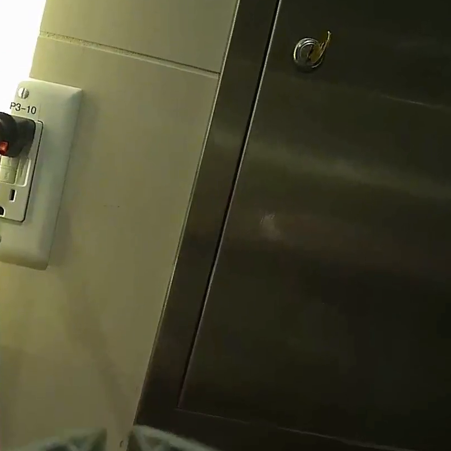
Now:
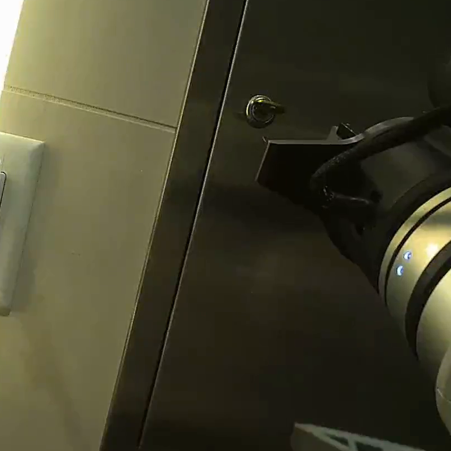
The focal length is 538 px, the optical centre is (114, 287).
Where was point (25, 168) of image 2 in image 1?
[62, 117]
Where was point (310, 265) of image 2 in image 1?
[359, 220]
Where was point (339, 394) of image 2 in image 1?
[387, 356]
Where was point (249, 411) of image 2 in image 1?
[293, 371]
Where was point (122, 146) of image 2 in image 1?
[163, 94]
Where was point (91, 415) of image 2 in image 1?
[129, 373]
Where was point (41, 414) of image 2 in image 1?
[78, 370]
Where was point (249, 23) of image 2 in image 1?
out of view
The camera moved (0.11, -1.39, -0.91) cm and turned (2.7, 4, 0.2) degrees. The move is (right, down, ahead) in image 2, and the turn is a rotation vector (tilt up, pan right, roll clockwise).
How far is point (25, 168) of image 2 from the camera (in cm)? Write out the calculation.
Match in image 1: (62, 117)
Lens distortion: small
Without the rotation = (62, 117) rotated by (-2.7, -4, -0.2) degrees = (24, 143)
Shift in y = 143 − 168 = -25 px
Pixels from centre = 143 − 287 = -144 px
Depth = (focal length × move down − pixels from centre × move ahead) / shift = (538 × (-1.39) − (-144) × (-0.91)) / (-25) = (-747.82 − 131.04) / (-25) = -878.86 / (-25) = 35.2 cm
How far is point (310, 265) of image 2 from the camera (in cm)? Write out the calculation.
Match in image 1: (359, 220)
Lens distortion: too large to triangulate
Depth ≈ 38.8 cm
